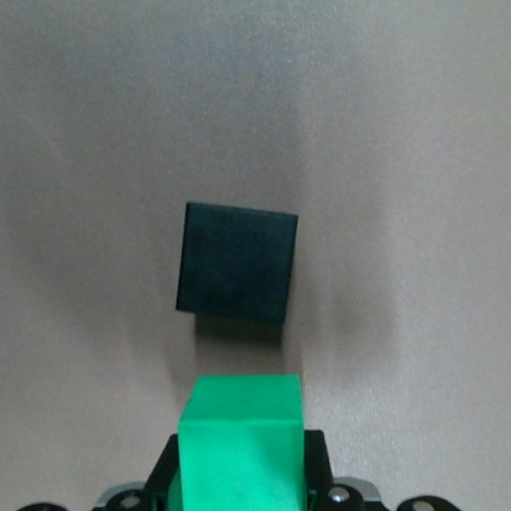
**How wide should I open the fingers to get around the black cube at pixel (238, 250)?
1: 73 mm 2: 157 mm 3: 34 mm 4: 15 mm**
3: 34 mm

